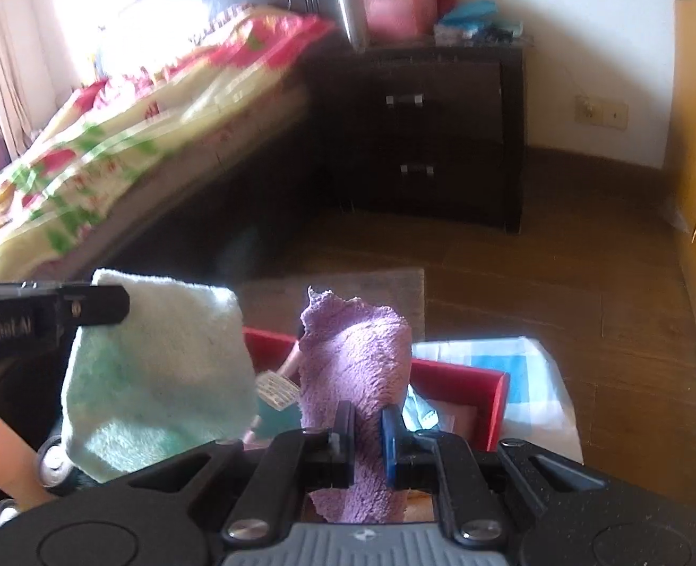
(1) What's the depth to the blue-and-white checked cloth at [525, 371]?
Solution: Along the camera's viewing axis, the blue-and-white checked cloth at [525, 371] is 33.6cm out.
(2) What's the depth to the red box at [488, 392]?
Solution: Along the camera's viewing axis, the red box at [488, 392] is 27.9cm out.
(3) What's the depth to the purple fluffy cloth at [355, 355]?
Solution: Along the camera's viewing axis, the purple fluffy cloth at [355, 355] is 16.1cm out.
(4) What's the depth to the point at [516, 154]?
Solution: Along the camera's viewing axis, the point at [516, 154] is 82.3cm out.
(5) What's the depth to the point at [547, 40]?
Solution: Along the camera's viewing axis, the point at [547, 40] is 90.3cm out.
(6) What's the depth to the point at [602, 304]?
Solution: Along the camera's viewing axis, the point at [602, 304] is 71.7cm out.
(7) Is the point at [355, 121] out past 200cm from the camera?
Solution: No.
(8) The point at [314, 100] — depth?
Solution: Seen from the camera, the point at [314, 100] lies at a depth of 97.9cm.
